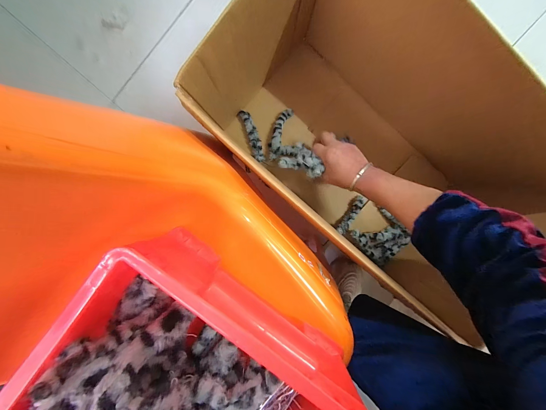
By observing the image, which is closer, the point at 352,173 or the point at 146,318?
the point at 146,318

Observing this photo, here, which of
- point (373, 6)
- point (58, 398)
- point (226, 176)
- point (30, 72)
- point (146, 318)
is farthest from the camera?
point (30, 72)

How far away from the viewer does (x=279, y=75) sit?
0.538m

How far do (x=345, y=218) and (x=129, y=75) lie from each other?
605 mm

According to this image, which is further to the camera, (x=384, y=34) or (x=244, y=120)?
(x=244, y=120)

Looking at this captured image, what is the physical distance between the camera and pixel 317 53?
0.513 metres

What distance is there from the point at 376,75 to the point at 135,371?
0.567 m

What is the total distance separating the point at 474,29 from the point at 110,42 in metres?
0.653

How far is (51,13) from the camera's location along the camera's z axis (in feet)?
1.640

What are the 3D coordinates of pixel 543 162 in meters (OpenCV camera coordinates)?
(0.402, -0.064, 0.343)

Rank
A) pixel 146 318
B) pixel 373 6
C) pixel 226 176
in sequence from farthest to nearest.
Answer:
pixel 373 6, pixel 226 176, pixel 146 318

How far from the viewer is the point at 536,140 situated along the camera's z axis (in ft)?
1.083

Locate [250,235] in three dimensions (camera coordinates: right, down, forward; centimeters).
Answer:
(-2.5, 3.3, 25.6)

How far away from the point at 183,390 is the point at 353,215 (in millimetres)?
477

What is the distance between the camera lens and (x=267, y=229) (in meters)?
0.268

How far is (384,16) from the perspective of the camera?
34.5cm

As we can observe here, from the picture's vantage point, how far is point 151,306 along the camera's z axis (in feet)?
0.683

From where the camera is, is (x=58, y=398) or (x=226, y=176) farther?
(x=226, y=176)

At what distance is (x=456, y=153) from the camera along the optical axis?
0.467 meters

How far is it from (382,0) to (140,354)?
504 millimetres

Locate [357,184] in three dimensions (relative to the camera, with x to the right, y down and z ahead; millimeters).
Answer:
(151, -36, 412)

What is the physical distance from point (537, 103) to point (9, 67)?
3.090 ft

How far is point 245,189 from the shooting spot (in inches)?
11.32
